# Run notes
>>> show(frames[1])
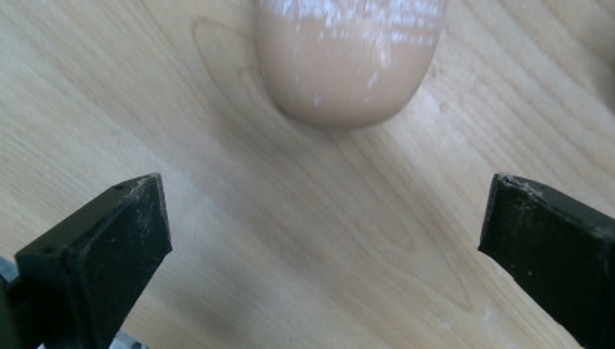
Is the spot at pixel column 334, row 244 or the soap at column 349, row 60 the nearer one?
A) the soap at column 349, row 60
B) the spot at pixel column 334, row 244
A) the soap at column 349, row 60
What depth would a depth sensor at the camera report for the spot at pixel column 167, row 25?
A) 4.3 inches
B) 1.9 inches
A) 4.3 inches
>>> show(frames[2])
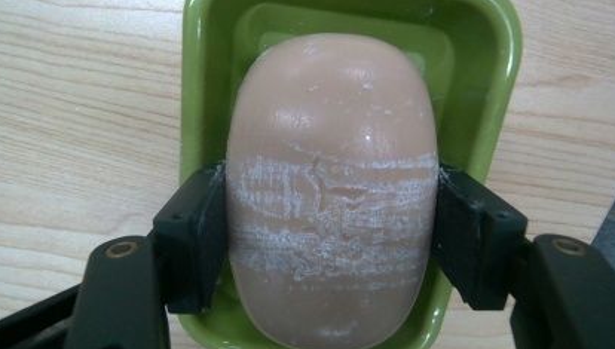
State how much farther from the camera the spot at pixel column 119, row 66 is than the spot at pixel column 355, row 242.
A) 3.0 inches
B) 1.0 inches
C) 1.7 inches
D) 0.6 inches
C) 1.7 inches
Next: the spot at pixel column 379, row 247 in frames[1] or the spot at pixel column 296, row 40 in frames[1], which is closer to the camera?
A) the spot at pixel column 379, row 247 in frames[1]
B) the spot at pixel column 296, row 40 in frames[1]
B) the spot at pixel column 296, row 40 in frames[1]
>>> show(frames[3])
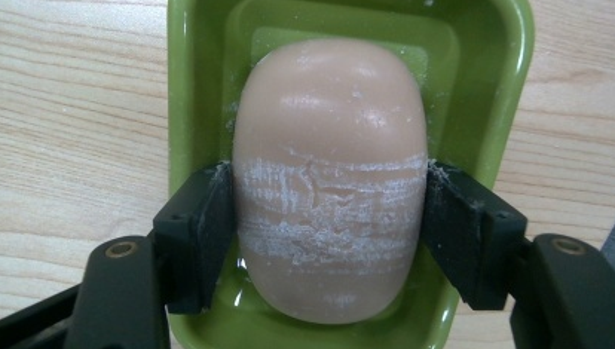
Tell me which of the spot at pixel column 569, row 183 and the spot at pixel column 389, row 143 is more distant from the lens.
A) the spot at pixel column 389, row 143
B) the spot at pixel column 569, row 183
B) the spot at pixel column 569, row 183
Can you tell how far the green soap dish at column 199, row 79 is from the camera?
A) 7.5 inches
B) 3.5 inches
B) 3.5 inches
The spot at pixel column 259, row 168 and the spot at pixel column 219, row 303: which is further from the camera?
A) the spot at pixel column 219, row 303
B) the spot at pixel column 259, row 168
A) the spot at pixel column 219, row 303
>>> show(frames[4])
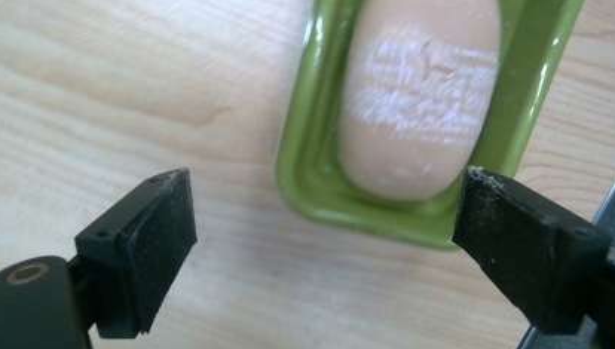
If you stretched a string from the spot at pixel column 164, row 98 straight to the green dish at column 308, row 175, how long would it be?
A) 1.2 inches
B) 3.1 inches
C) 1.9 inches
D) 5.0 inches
B) 3.1 inches
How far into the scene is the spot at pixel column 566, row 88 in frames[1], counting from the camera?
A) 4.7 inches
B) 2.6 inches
A) 4.7 inches
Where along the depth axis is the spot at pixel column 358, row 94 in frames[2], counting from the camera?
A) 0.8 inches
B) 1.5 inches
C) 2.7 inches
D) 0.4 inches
C) 2.7 inches
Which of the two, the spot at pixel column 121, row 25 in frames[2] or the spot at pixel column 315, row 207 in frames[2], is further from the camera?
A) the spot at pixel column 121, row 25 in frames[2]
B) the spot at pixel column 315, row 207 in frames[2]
A) the spot at pixel column 121, row 25 in frames[2]
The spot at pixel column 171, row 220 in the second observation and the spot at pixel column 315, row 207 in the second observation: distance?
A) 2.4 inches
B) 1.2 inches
B) 1.2 inches
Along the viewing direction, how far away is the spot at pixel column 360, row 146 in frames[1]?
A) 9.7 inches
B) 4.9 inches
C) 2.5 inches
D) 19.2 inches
B) 4.9 inches
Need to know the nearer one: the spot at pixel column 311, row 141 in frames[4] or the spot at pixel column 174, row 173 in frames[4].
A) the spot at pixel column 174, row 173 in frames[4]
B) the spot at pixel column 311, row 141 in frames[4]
A) the spot at pixel column 174, row 173 in frames[4]
